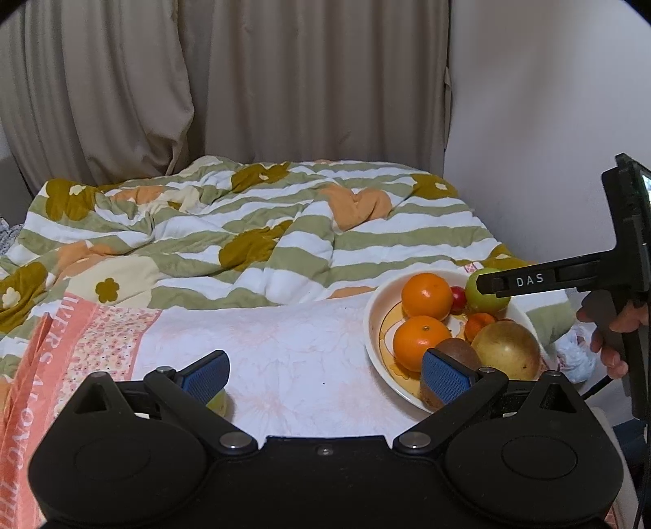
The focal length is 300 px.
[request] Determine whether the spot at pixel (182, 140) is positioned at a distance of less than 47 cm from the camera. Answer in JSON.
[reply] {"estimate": false}
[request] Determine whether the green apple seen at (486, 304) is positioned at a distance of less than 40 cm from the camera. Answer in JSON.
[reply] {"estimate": true}
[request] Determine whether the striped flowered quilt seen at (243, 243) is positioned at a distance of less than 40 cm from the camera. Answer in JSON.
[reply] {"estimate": false}
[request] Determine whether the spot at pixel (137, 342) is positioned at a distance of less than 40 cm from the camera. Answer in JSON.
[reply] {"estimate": true}
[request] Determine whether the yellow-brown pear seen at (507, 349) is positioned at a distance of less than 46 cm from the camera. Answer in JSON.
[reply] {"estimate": true}
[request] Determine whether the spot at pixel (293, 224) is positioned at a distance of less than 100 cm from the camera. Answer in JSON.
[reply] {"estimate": true}
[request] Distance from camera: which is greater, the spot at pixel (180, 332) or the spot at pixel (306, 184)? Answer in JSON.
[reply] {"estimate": "spot at pixel (306, 184)"}
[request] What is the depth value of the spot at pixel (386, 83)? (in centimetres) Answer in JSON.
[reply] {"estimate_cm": 114.2}
